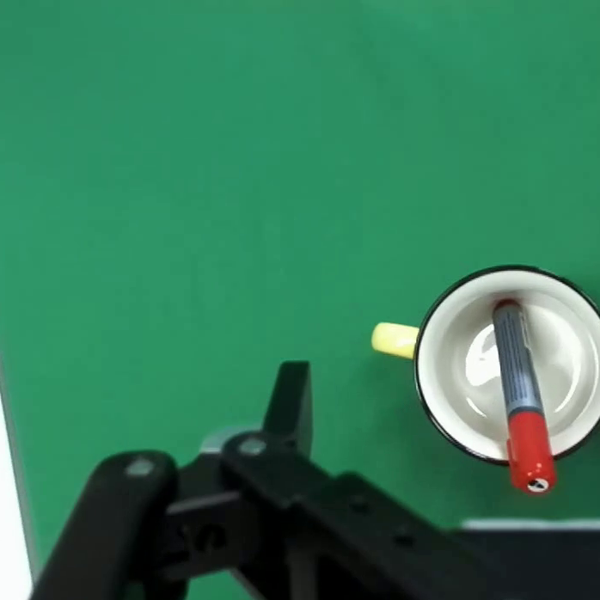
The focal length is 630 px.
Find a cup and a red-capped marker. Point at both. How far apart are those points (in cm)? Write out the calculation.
Cup: pixel (449, 346), depth ≈ 34.7 cm
Red-capped marker: pixel (529, 437), depth ≈ 28.1 cm
Offset across the image ≈ 4.5 cm
Depth offset = 34.7 - 28.1 = 6.6 cm
Distance = √(offset across the image² + depth offset²) = √(4.5² + 6.6²) = 8.0 cm
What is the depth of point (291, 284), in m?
0.426
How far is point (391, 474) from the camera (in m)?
0.393
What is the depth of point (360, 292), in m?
0.411
